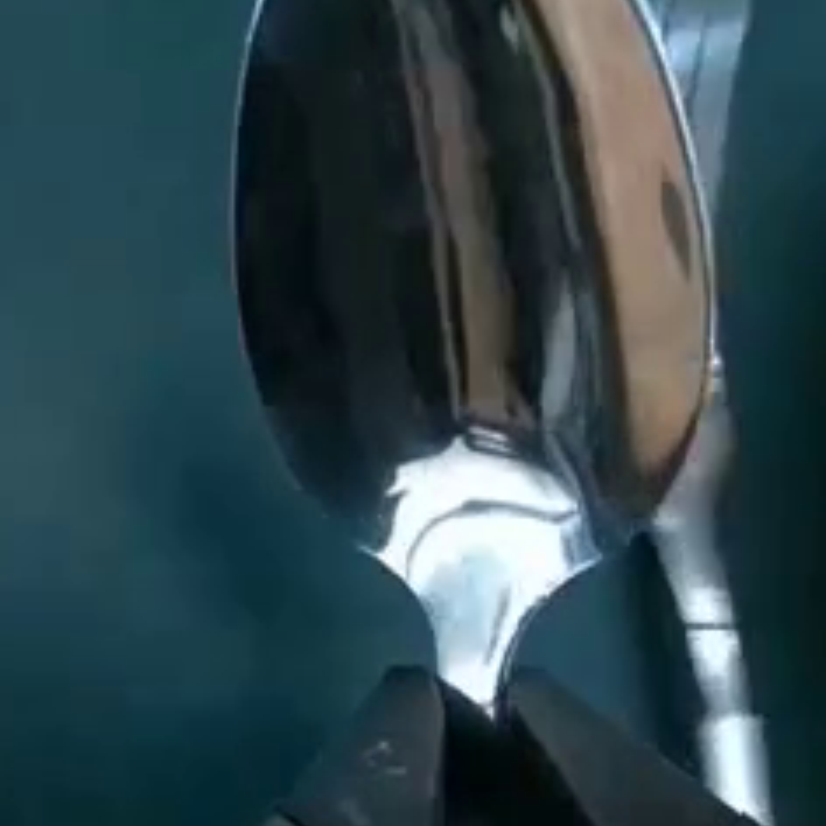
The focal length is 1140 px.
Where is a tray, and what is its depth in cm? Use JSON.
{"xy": [43, 617], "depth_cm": 13.5}
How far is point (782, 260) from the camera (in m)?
0.173
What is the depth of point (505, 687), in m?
0.101
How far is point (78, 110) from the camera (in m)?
0.145
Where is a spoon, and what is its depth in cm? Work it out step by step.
Pixel: (470, 215)
Edge pixels: (243, 309), (708, 309)
Size in pixels = 708 - 243 = 465 px
True size ≈ 4.4 cm
Depth = focal length · true size / size in pixels = 1140 · 4.4 / 465 = 10.8 cm
